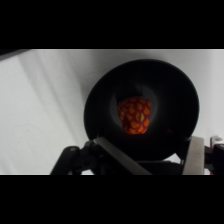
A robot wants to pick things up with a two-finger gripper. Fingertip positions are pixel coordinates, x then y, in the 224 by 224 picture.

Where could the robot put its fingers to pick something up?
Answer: [[114, 123], [156, 99]]

